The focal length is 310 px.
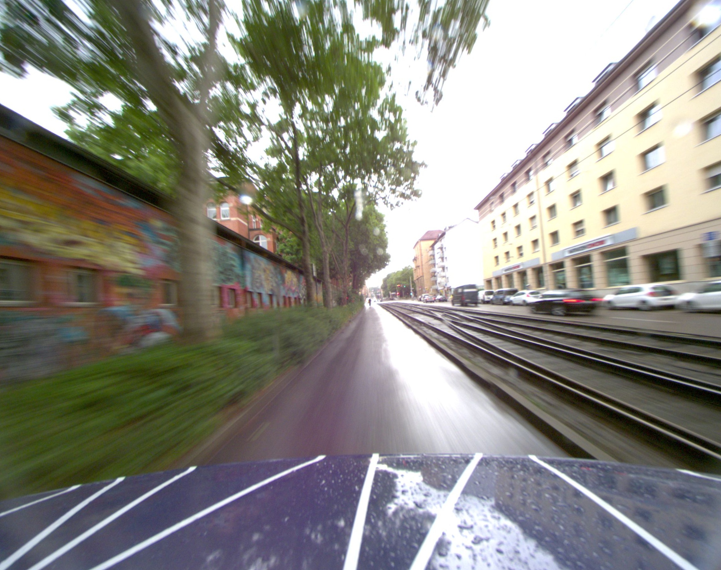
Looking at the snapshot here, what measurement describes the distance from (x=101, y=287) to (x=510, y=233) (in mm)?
43154

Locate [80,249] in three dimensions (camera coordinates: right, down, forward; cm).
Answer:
(-637, -79, 740)

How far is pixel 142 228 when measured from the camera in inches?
372

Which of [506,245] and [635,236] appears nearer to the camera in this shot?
[635,236]

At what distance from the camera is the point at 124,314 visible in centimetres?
840

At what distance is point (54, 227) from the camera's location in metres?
6.91

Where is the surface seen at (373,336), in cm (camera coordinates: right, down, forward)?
(63, 229, 1318)

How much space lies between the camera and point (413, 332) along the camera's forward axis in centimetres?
1377

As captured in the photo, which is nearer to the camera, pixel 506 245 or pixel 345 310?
pixel 345 310

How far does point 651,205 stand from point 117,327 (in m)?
29.9

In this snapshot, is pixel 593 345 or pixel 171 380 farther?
pixel 593 345

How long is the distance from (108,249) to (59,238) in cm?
120

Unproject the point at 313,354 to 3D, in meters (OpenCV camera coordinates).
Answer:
(-1.21, 1.88, 8.11)

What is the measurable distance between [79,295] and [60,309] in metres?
1.46

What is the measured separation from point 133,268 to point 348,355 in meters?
6.51

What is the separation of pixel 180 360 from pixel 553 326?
43.4 ft

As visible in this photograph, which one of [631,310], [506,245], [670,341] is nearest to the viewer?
[670,341]

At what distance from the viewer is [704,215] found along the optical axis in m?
16.6

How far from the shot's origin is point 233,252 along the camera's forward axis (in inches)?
599

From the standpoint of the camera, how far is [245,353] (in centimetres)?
586

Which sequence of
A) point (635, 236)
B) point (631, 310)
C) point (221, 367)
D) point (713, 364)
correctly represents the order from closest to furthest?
point (221, 367), point (713, 364), point (631, 310), point (635, 236)

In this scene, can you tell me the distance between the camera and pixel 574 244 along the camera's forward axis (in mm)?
27936

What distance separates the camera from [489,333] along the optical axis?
11.2 m
